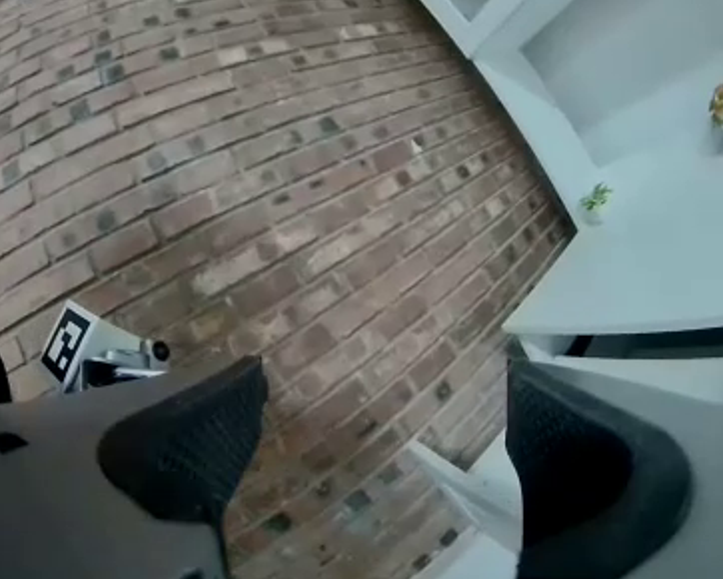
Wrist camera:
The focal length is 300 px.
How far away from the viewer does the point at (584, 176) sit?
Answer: Around 652 mm.
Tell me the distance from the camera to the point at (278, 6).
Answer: Roughly 527 mm.
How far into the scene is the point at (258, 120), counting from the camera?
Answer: About 509 mm from the camera.
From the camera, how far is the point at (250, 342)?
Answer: Somewhere near 494 mm.
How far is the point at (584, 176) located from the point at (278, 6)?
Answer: Straight line: 926 mm.
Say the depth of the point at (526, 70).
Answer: 622 mm, roughly.
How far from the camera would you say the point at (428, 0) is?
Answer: It's roughly 518 mm from the lens.
